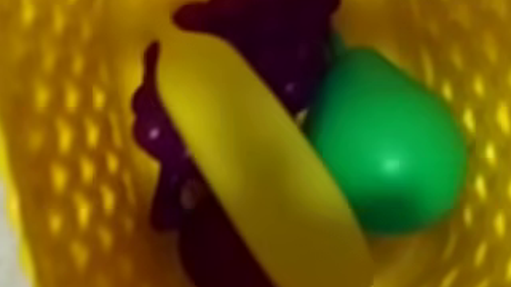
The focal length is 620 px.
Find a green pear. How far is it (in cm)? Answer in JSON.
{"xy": [390, 142], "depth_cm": 23.2}
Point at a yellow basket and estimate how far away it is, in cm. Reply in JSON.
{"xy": [27, 142], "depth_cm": 17.2}
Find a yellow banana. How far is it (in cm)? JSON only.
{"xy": [265, 196], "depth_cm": 19.4}
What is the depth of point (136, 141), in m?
0.225
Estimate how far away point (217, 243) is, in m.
0.234
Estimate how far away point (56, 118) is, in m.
0.196
